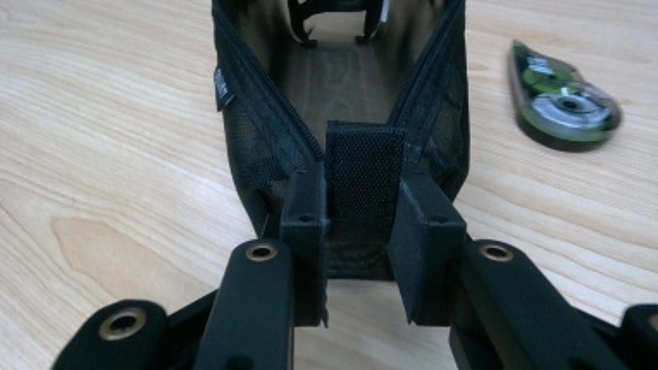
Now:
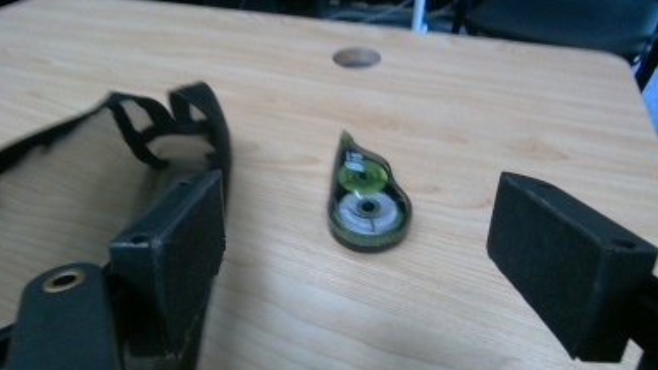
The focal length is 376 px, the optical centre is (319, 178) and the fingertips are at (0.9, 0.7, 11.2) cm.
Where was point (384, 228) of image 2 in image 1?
[599, 123]
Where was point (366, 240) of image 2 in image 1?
[577, 134]
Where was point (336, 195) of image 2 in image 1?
[528, 94]
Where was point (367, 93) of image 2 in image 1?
[519, 12]
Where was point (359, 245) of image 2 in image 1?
[568, 140]
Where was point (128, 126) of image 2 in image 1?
out of view
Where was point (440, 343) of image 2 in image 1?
out of view
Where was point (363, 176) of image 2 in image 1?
[553, 78]
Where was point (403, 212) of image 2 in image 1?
[612, 112]
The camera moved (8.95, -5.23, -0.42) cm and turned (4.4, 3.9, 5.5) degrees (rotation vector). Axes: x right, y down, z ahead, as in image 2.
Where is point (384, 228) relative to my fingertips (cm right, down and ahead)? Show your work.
In image 1: (599, 123)
Lens distortion: small
With the camera's turn undone = (599, 123) rotated by (-4.4, -3.9, -5.5) degrees = (554, 130)
Shift in x = 554 - 384 = 170 px
Pixels from centre = 554 - 319 = 235 px
Depth = (focal length * move right - pixels from centre * move ahead) / shift = (376 * 8.95 - 235 * (-0.42)) / 170 = (3365.2 - (-98.7)) / 170 = 3463.9 / 170 = 20.4 cm
Right of the camera = (x - centre x) * depth / focal length = (384 - 319) * 20.4 / 376 = 3.5 cm
Down from the camera = (y - centre y) * depth / focal length = (228 - 178) * 20.4 / 376 = 2.7 cm
From the fingertips = (right, down, depth) - fingertips = (3.5, 2.7, 20.4) - (0.9, 0.7, 11.2) = (2.6, 2.0, 9.2) cm
Between the fingers? no
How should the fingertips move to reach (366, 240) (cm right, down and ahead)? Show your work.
In image 1: (577, 134)
Lens distortion: small
With the camera's turn undone = (577, 134) rotated by (-4.4, -3.9, -5.5) degrees = (535, 142)
Shift in x = 535 - 366 = 169 px
Pixels from centre = 535 - 319 = 216 px
Depth = (focal length * move right - pixels from centre * move ahead) / shift = (376 * 8.95 - 216 * (-0.42)) / 169 = (3365.2 - (-90.72)) / 169 = 3455.92 / 169 = 20.4 cm
Right of the camera = (x - centre x) * depth / focal length = (366 - 319) * 20.4 / 376 = 2.5 cm
Down from the camera = (y - centre y) * depth / focal length = (240 - 178) * 20.4 / 376 = 3.4 cm
From the fingertips = (right, down, depth) - fingertips = (2.5, 3.4, 20.4) - (0.9, 0.7, 11.2) = (1.6, 2.7, 9.2) cm
Between the fingers? no
